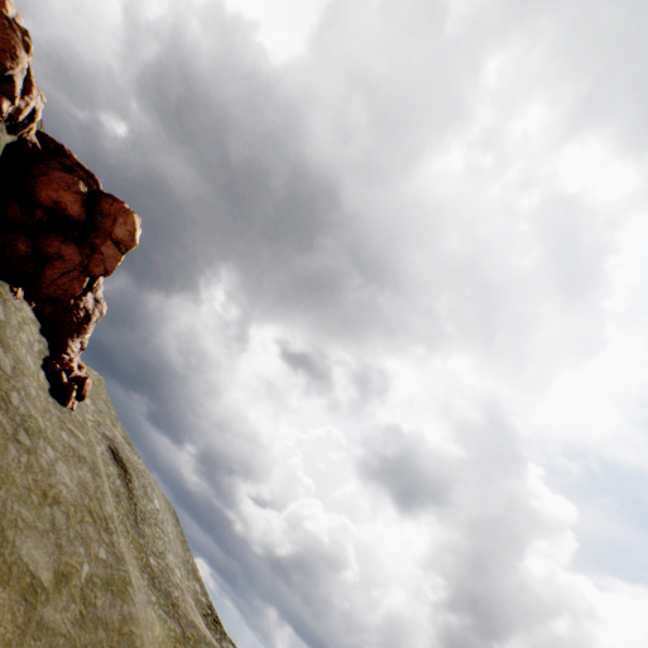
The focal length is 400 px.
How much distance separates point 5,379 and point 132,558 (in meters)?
21.9

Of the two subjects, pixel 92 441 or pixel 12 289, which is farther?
pixel 92 441

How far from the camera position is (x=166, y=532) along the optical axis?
42581 millimetres

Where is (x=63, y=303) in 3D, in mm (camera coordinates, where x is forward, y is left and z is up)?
(23686, 15915, 1179)

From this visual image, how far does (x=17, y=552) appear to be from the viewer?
1212 centimetres

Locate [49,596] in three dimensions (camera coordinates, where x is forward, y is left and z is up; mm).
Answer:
(12633, 9256, -9176)

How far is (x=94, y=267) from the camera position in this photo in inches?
930

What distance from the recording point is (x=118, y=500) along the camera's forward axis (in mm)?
35456

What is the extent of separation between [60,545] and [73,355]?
494 inches

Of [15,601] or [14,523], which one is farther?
[14,523]

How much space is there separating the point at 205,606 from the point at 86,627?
4736 cm

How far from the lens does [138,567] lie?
31.1m

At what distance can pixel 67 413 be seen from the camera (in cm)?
2079

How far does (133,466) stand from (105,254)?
30.1m

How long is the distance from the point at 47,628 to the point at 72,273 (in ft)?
58.5

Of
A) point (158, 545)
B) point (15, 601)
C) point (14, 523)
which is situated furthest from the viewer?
point (158, 545)

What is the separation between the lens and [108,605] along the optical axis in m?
15.4

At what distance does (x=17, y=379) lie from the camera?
16.6 meters

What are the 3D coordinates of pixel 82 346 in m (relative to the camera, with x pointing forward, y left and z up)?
(25.79, 16.11, -1.56)

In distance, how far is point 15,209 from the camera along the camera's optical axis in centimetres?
2036

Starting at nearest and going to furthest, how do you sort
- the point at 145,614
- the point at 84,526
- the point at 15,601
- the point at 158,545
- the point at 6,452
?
1. the point at 15,601
2. the point at 6,452
3. the point at 84,526
4. the point at 145,614
5. the point at 158,545

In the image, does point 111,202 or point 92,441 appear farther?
point 111,202

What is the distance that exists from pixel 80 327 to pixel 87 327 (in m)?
0.48
